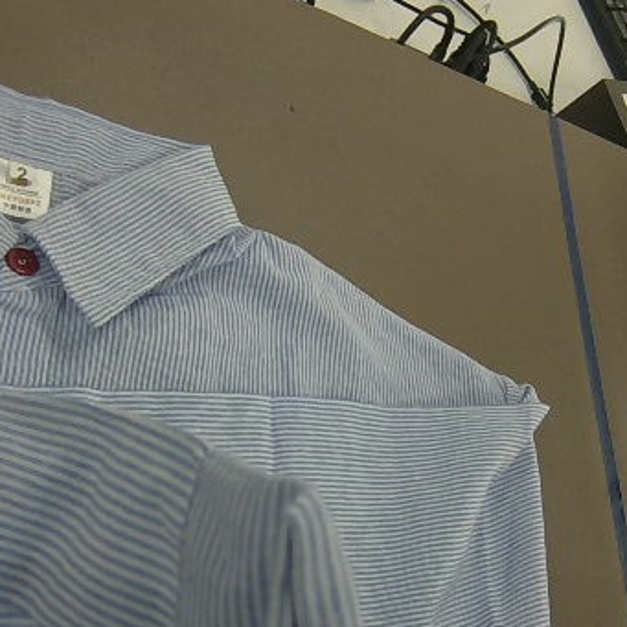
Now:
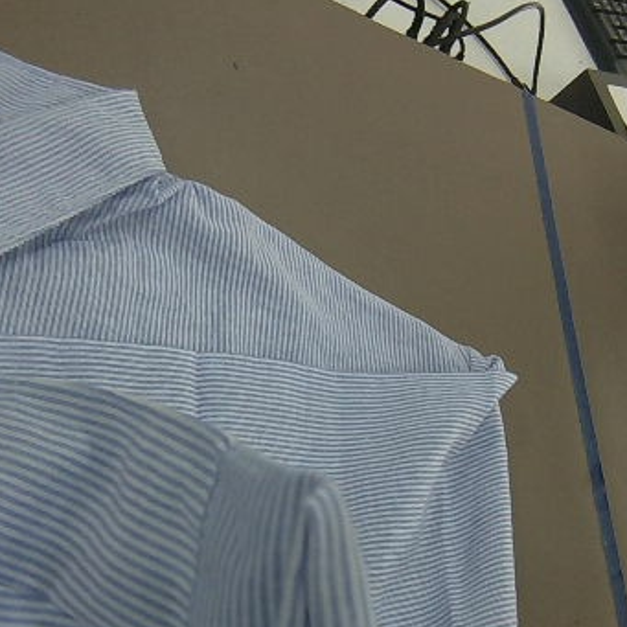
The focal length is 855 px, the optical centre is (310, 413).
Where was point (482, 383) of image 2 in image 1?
[519, 415]
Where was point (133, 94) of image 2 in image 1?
[208, 150]
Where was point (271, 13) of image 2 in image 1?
[323, 53]
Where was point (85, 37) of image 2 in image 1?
[160, 91]
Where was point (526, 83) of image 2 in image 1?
[543, 86]
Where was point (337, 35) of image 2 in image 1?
[383, 71]
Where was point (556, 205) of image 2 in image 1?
[580, 229]
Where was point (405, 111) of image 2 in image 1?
[445, 143]
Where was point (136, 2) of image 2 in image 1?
[204, 51]
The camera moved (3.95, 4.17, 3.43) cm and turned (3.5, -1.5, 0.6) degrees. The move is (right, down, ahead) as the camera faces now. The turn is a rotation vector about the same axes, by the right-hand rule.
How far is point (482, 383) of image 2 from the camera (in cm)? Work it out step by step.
Match in image 1: (519, 415)
Lens distortion: small
Without the rotation = (519, 415) rotated by (-3.5, 1.5, -0.6) degrees = (544, 465)
Parallax in y = 465 - 383 = 82 px
Pixels from centre = 465 - 413 = 52 px
Depth = (focal length * move down - pixels from centre * move ahead) / parallax = (855 * 4.17 - 52 * 3.43) / 82 = (3565.35 - 178.36) / 82 = 3386.99 / 82 = 41.3 cm
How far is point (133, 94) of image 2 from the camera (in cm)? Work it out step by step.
Match in image 1: (208, 150)
Lens distortion: small
Without the rotation = (208, 150) rotated by (-3.5, 1.5, -0.6) degrees = (230, 208)
Parallax in y = 208 - 94 = 114 px
Pixels from centre = 208 - 413 = -205 px
Depth = (focal length * move down - pixels from centre * move ahead) / parallax = (855 * 4.17 - (-205) * 3.43) / 114 = (3565.35 - (-703.15)) / 114 = 4268.5 / 114 = 37.4 cm
